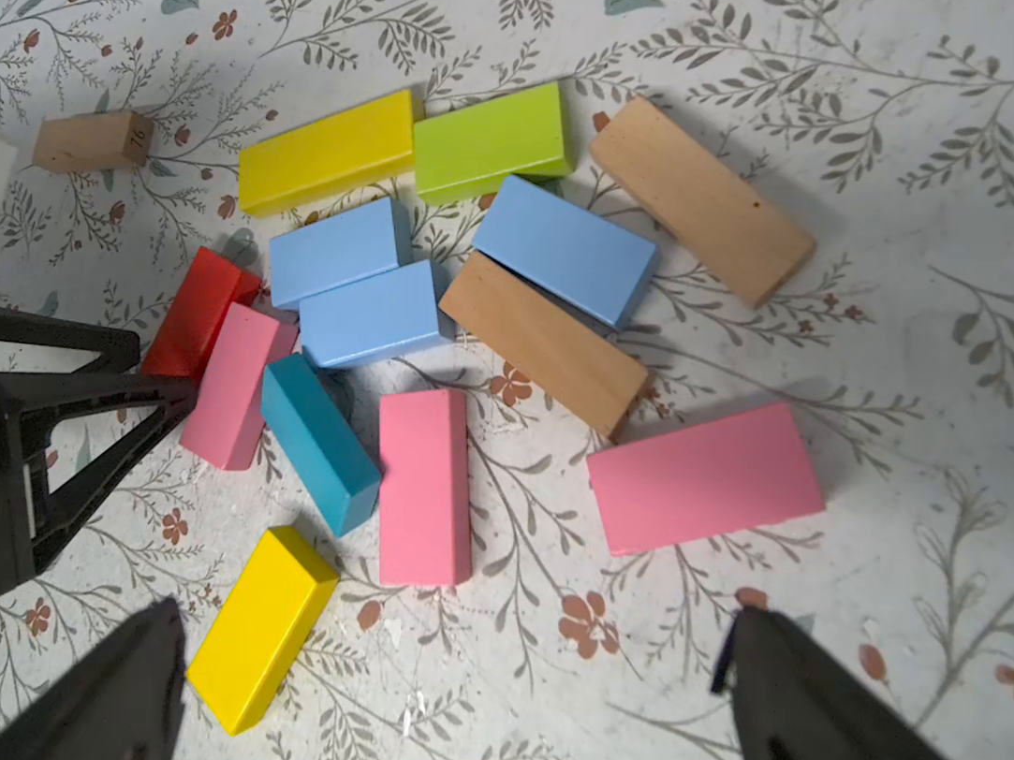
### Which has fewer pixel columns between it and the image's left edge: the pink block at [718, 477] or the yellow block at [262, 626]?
the yellow block

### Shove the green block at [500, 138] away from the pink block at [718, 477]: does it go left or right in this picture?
left

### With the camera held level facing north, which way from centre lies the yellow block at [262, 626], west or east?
west

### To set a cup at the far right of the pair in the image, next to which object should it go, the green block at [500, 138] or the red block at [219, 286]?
the green block

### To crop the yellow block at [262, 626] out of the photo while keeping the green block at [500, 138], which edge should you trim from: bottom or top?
bottom

